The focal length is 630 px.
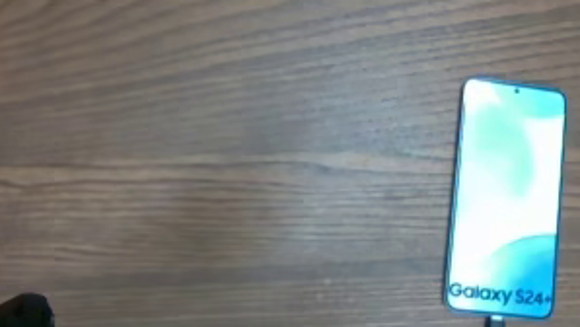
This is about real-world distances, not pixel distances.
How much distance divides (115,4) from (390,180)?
8.65 inches

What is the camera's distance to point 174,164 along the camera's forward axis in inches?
16.85

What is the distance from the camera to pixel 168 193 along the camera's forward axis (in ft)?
1.40

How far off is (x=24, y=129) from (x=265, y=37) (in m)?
0.17

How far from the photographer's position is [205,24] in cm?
43.5

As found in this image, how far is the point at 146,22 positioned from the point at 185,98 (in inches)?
2.30

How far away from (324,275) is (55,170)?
0.609 ft

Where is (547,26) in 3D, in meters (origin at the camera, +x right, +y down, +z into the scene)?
(0.188, -0.100, 0.437)

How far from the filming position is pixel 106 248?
0.42 m

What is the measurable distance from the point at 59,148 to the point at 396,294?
239 millimetres

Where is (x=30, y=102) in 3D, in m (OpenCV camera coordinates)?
(-0.167, -0.041, 0.430)

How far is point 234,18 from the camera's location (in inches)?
17.14

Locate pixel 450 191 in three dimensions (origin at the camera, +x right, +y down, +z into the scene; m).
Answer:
(0.111, 0.019, 0.429)

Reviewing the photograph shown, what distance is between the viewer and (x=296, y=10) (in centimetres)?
43.6

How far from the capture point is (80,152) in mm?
428

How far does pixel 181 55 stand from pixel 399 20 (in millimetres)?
152

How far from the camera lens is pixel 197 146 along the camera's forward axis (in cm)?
42.9

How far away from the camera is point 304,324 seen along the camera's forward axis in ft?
1.39
